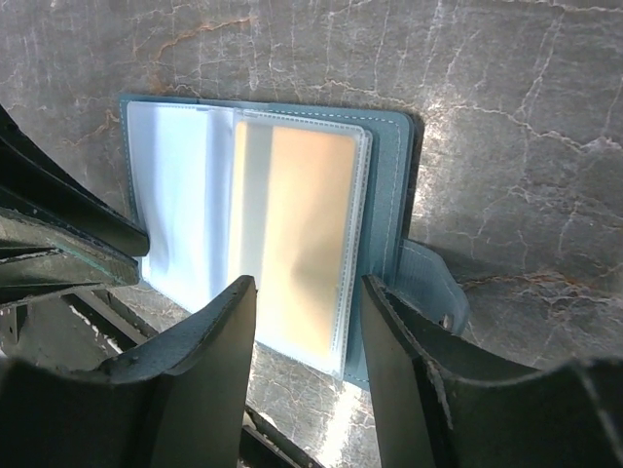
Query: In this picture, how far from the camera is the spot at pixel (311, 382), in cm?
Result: I'd estimate 18.3 centimeters.
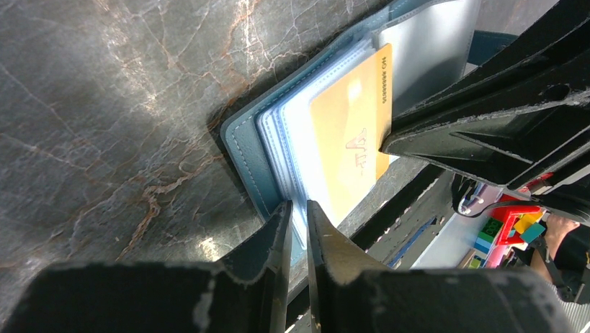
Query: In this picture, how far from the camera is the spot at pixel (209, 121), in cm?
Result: I'd estimate 10.8 centimeters.
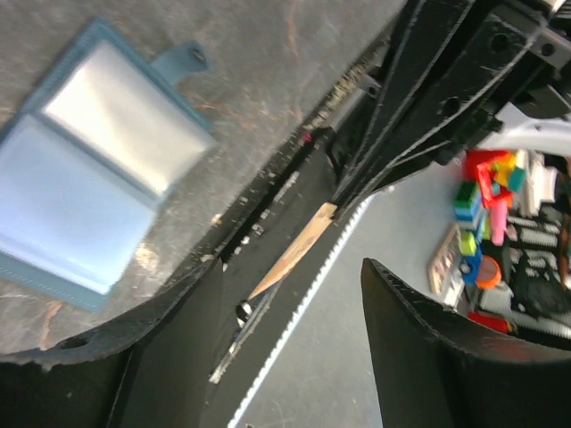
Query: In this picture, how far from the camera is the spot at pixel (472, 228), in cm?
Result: I'd estimate 80.1 centimeters.
